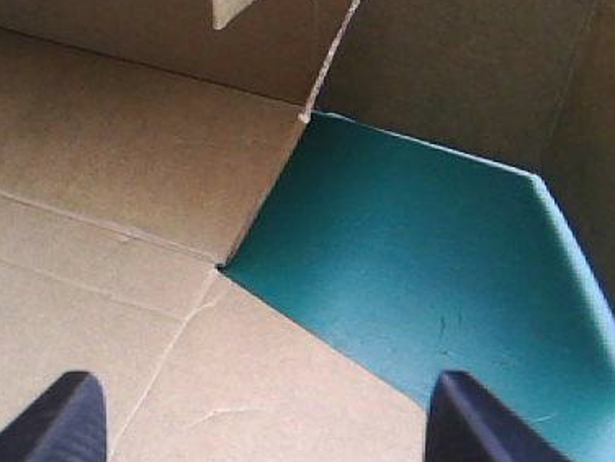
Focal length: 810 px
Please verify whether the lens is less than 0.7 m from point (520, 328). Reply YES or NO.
YES
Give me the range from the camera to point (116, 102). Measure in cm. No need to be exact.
around 37 cm
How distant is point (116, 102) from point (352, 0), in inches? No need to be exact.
around 5 in
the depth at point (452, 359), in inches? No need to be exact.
around 12 in
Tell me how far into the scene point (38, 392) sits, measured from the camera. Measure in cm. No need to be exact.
around 28 cm
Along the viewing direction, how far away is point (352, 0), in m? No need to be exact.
around 0.31 m
